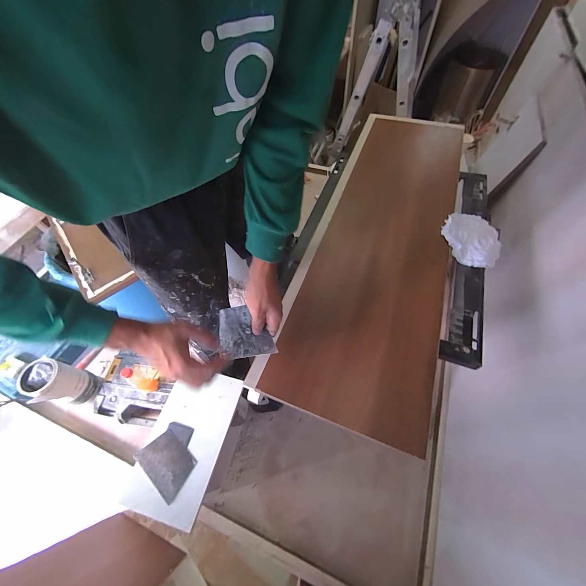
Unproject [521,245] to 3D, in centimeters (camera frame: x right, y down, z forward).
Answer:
(63.7, -13.3, 72.8)

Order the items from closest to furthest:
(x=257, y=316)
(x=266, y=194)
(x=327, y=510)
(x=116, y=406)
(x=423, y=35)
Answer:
(x=266, y=194) < (x=257, y=316) < (x=327, y=510) < (x=116, y=406) < (x=423, y=35)

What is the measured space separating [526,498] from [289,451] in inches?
24.92

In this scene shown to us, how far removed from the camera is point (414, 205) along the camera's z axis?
0.745m

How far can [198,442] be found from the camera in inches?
26.34

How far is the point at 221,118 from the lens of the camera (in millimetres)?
271

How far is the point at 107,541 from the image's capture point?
0.947 m

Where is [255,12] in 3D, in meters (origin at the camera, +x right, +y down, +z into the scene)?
(-0.029, -0.217, 0.202)

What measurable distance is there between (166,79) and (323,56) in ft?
0.508

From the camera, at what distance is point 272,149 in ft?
1.128

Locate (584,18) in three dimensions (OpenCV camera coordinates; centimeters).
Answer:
(81.1, -76.2, 72.5)

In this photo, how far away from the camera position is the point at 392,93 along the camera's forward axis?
6.103 ft

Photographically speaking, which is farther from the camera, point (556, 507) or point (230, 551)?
point (230, 551)

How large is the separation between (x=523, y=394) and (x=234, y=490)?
0.889 meters

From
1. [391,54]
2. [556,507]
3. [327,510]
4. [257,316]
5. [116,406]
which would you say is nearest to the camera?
[257,316]

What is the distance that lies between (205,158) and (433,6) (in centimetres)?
186.0

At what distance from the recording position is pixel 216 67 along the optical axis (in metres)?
0.228

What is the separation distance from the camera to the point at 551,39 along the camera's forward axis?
2.845ft

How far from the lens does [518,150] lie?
834mm

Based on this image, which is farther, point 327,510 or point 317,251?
point 327,510

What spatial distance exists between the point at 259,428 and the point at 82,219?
0.886 meters

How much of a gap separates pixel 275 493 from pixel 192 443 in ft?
1.225
